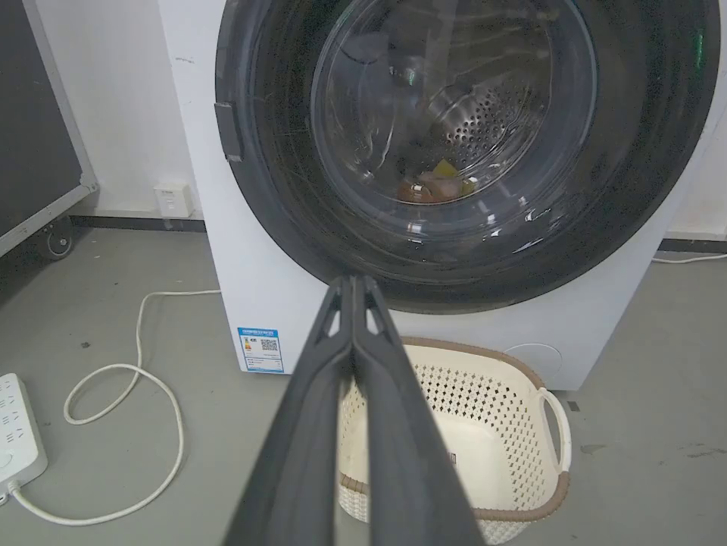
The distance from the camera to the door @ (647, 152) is 14.6 inches.
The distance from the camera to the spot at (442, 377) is 23.9 inches.
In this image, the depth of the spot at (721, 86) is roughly 14.4 inches.
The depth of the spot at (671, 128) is 13.9 inches.
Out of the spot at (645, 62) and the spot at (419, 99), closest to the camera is the spot at (645, 62).
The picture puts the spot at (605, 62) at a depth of 13.6 inches.
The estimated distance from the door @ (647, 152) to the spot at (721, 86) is 4.3 inches.
